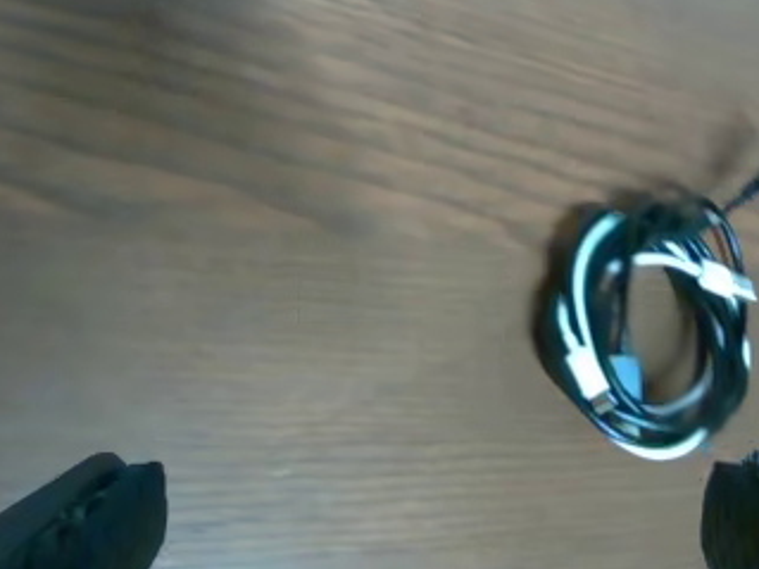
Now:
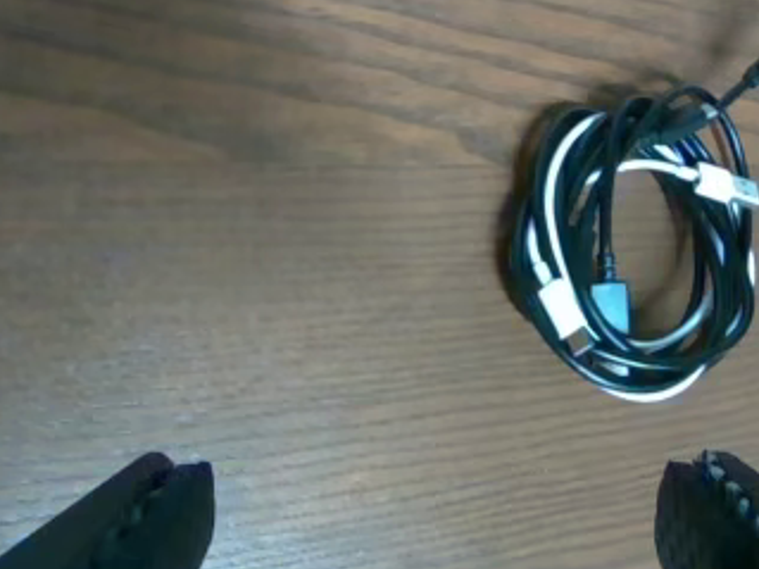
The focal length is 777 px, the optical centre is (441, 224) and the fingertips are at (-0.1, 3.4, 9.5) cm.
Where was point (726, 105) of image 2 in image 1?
[727, 214]
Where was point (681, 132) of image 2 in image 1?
[688, 233]
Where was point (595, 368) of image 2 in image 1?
[612, 426]
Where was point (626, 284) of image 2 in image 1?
[639, 358]
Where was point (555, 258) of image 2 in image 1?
[582, 330]
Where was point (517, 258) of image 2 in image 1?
[549, 329]
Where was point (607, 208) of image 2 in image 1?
[625, 293]
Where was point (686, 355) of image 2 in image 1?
[689, 423]
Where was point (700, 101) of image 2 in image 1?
[705, 209]
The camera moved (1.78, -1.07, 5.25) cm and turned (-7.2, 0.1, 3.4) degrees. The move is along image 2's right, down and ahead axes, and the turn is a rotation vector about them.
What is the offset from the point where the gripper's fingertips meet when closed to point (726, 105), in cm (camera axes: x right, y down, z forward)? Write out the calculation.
Same point in image 1: (727, 214)
Lens distortion: small
With the camera's turn undone = (727, 214) rotated by (7.2, -0.1, -3.4) degrees = (725, 99)
Disparity in y = 99 - 105 = -6 px, too small to triangulate
Depth ~ 29.9 cm
Right of the camera = (x - centre x) * depth / focal length = (726 - 441) * 29.9 / 777 = 11.0 cm
Down from the camera = (y - centre y) * depth / focal length = (105 - 224) * 29.9 / 777 = -4.6 cm
Offset = (right, down, depth) - fingertips = (11.0, -4.6, 29.9) - (-0.1, 3.4, 9.5) = (11.1, -8.0, 20.4) cm
Would the fingertips close on that exact spot? no
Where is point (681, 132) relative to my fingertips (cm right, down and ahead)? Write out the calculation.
Same point in image 1: (688, 233)
Lens distortion: small, but the parallax is too slight for a reliable depth
Depth ~ 28.9 cm
Right of the camera = (x - centre x) * depth / focal length = (681 - 441) * 28.9 / 777 = 8.9 cm
Down from the camera = (y - centre y) * depth / focal length = (132 - 224) * 28.9 / 777 = -3.4 cm
Offset = (right, down, depth) - fingertips = (8.9, -3.4, 28.9) - (-0.1, 3.4, 9.5) = (9.0, -6.8, 19.4) cm
Would the fingertips close on that exact spot? no
